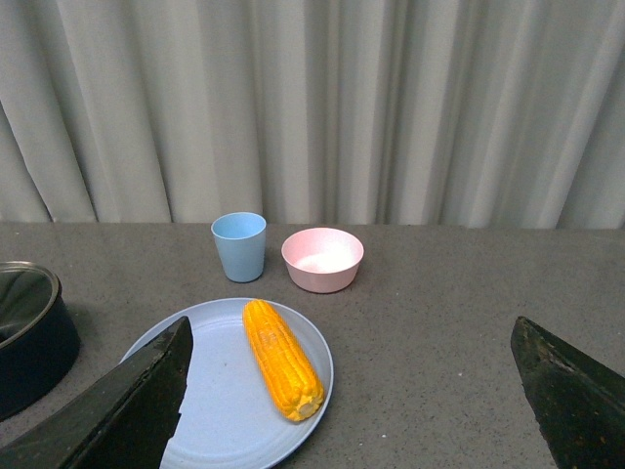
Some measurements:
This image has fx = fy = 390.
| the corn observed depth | 39 cm |
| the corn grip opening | 5 cm |
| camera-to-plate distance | 41 cm |
